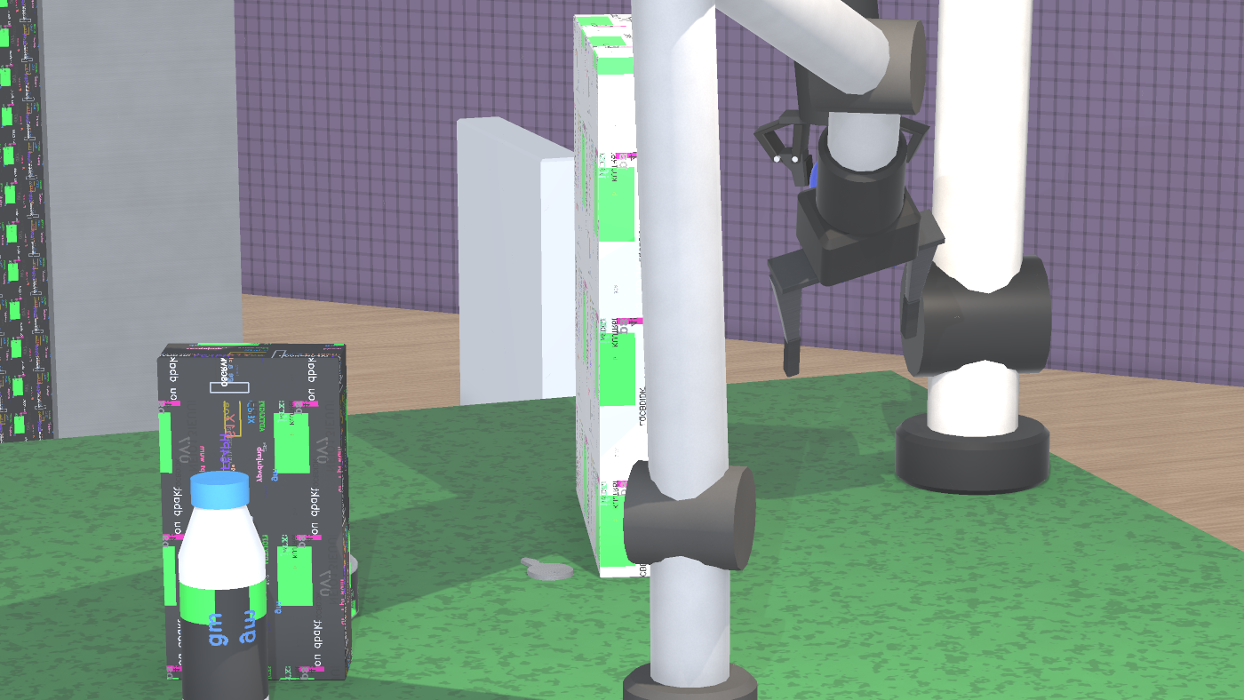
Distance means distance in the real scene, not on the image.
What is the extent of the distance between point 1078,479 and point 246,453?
26.67 inches

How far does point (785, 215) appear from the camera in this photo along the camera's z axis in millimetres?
5752

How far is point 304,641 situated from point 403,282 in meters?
4.14

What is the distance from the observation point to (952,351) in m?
2.33

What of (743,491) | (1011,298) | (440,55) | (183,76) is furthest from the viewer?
(440,55)

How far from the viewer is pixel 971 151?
230.3 centimetres

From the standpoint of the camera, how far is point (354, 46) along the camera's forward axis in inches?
237.24

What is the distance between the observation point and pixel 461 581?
2147 millimetres

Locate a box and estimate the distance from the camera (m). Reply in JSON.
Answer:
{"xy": [291, 486], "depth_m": 1.933}

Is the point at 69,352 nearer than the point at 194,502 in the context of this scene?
No

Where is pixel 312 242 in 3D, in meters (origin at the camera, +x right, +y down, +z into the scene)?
(-0.528, -0.183, 6.136)

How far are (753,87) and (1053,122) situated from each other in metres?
0.50

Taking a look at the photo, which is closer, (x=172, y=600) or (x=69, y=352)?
(x=172, y=600)

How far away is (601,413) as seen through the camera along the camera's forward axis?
213.0 cm

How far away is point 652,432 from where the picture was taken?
180.3 cm

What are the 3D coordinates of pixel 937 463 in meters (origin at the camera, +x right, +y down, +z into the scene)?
(0.206, 0.074, 2.340)

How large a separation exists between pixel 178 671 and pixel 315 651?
7.6cm

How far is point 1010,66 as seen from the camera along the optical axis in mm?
2290

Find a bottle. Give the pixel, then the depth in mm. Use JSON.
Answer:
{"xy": [222, 593], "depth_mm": 1848}
